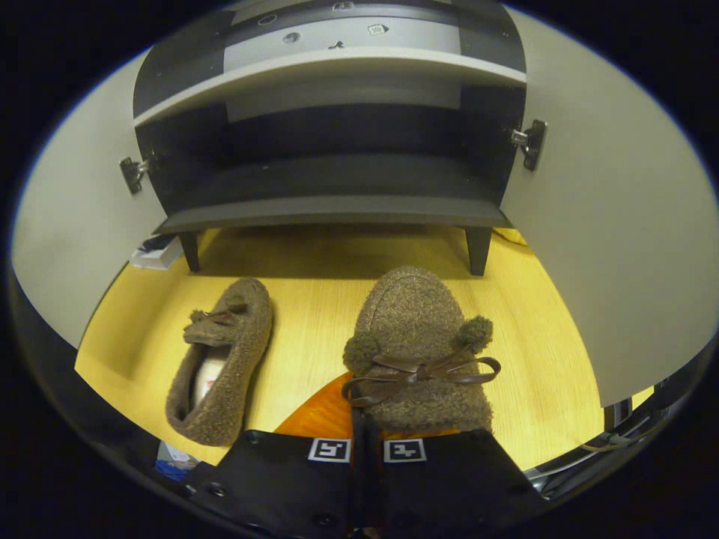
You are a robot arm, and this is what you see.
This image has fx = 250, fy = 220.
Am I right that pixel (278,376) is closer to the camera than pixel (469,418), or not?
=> No
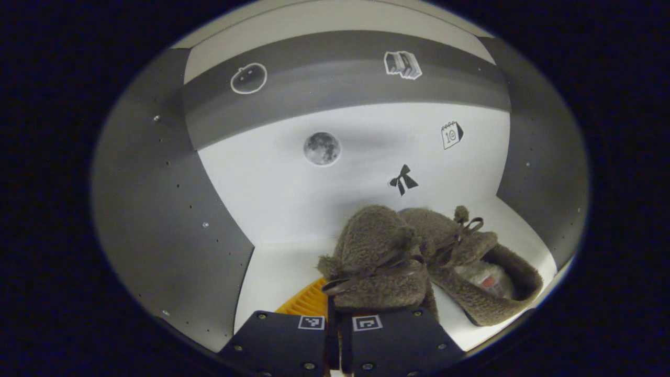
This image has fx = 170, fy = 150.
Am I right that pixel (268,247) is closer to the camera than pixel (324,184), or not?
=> No
